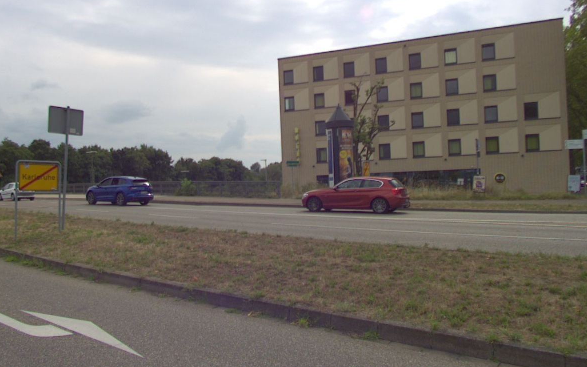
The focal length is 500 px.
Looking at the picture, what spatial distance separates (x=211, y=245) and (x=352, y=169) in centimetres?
2139

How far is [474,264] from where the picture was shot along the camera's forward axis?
662 centimetres

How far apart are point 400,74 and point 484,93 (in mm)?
7503

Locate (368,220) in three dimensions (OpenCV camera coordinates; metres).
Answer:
(2.34, 1.15, 16.51)

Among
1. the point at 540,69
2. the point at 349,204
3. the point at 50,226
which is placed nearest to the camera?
the point at 50,226

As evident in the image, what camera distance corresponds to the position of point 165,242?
30.8 feet

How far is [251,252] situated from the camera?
8.09m

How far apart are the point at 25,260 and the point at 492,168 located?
44.9 meters

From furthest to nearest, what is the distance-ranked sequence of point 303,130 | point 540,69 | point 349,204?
point 303,130 → point 540,69 → point 349,204

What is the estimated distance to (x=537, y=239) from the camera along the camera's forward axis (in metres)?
10.6

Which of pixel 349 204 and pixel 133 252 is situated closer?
pixel 133 252

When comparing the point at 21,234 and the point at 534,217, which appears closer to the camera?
the point at 21,234

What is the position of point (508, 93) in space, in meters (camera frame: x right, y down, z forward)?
(18.83, -7.78, 47.09)

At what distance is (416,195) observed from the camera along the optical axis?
1914 cm

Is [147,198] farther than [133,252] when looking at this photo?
Yes

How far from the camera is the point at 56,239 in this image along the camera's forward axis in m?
10.3

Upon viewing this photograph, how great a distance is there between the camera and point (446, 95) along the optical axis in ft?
159

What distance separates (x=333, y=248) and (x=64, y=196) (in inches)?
263

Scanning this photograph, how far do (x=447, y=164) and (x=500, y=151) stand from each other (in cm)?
453

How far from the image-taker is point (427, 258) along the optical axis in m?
7.04

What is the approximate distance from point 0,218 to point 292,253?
11.6 meters

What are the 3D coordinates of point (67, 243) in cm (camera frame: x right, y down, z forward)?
(-461, 119, 974)

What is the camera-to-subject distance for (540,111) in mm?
46446
